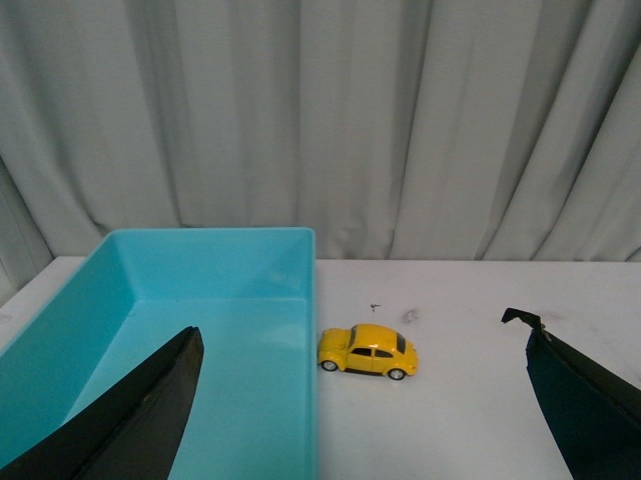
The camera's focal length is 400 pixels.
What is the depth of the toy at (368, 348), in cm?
41.6
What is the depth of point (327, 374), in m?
0.420
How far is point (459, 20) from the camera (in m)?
0.405
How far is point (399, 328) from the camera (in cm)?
48.3
